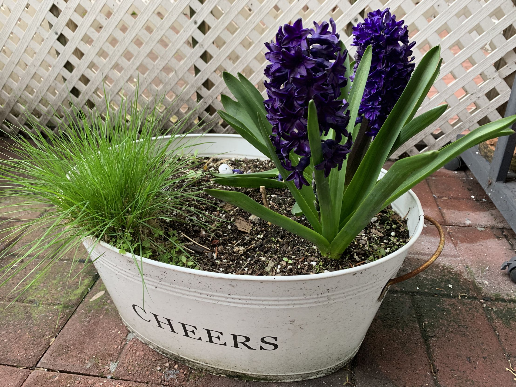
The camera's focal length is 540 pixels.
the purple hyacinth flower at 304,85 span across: 7.3 cm.
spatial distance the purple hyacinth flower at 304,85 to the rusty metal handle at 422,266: 29.3 cm.
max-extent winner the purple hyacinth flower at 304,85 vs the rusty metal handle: The purple hyacinth flower.
